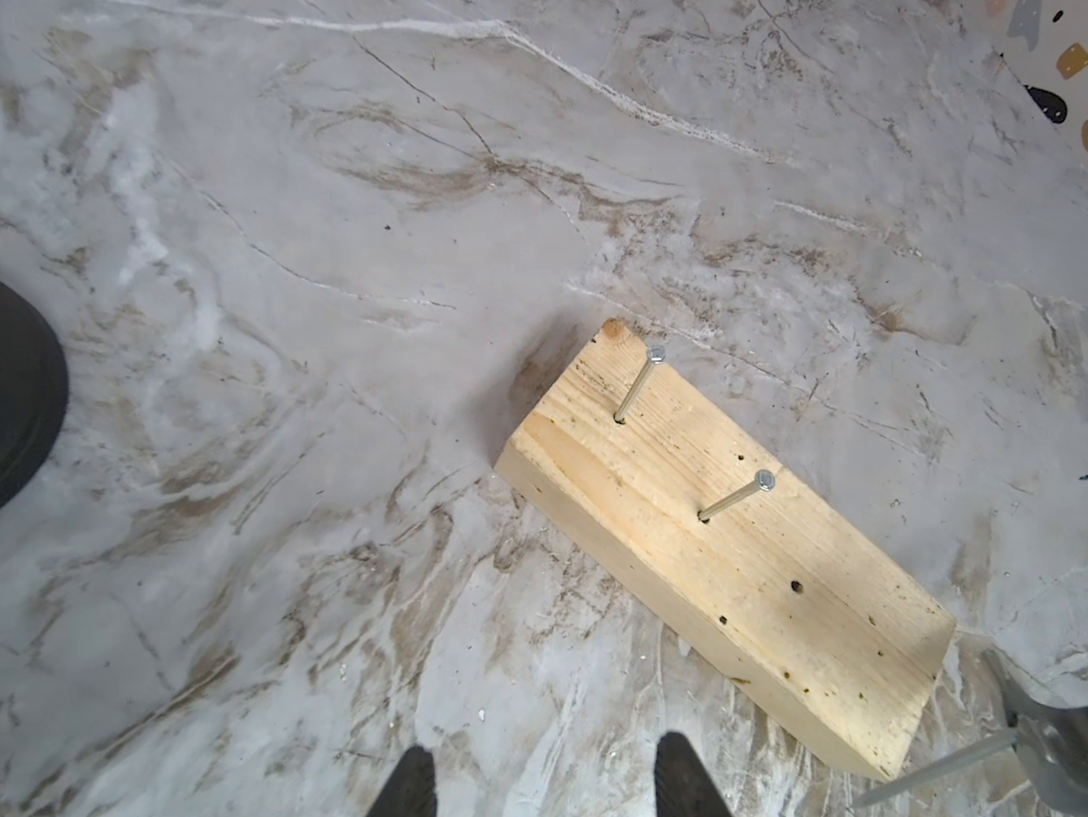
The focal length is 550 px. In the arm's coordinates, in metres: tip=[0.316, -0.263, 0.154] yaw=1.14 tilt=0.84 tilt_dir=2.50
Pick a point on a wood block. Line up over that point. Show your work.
Wood block: at (769, 571)
Where the gripper would land: (450, 718)
Gap right in the picture ≈ 0.127 m
Gap up in the picture ≈ 0.053 m
Picture right, in the arm's axes = (cos(yaw), sin(yaw)) = (cos(1.14), sin(1.14)) = (0.418, 0.909)
Picture up, in the arm's axes = (-sin(yaw), cos(yaw)) = (-0.909, 0.418)
Move = gap right * picture right + gap up * picture up = 0.127 * (0.418, 0.909) + 0.053 * (-0.909, 0.418) = (0.005, 0.138) m
Goal = tip + move = (0.316, -0.263) + (0.005, 0.138) = (0.321, -0.125) m
Distance to move = sqrt(0.005^2 + 0.138^2) = 0.138 m
Lined up before the move (within 0.02 m)? 0.138 >= 0.02, so no
